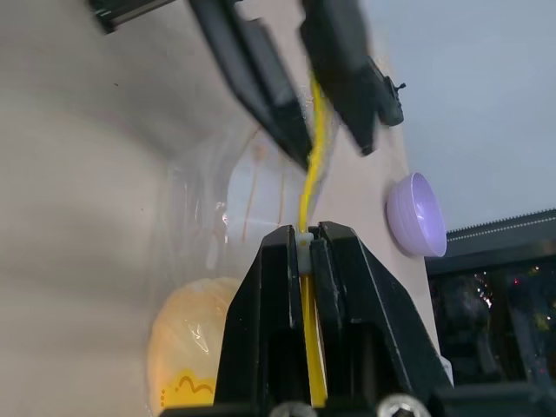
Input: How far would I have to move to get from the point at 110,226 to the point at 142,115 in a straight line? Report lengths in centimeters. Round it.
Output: 8 centimeters
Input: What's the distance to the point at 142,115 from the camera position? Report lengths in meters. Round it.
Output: 0.22 meters
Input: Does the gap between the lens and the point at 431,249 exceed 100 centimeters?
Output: no
